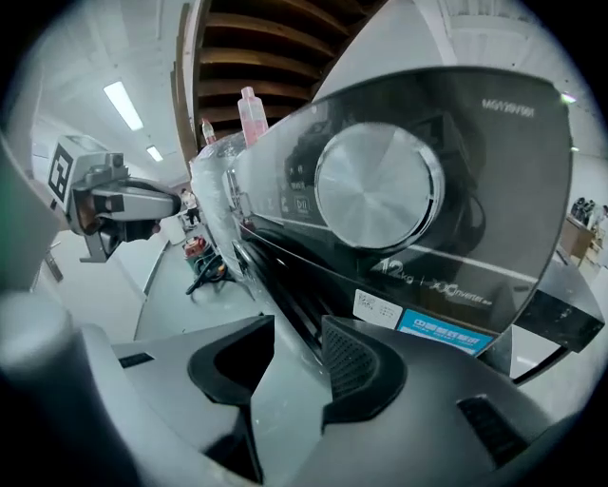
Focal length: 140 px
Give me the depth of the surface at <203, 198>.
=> ~2.6 ft
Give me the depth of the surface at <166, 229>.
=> ~8.7 ft
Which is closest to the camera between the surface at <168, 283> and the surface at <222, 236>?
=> the surface at <222, 236>
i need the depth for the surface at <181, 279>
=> ~4.9 ft
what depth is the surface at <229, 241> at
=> ~2.6 ft
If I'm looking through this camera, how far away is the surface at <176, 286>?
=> ~4.5 ft
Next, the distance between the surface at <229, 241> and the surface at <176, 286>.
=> ~4.4 ft
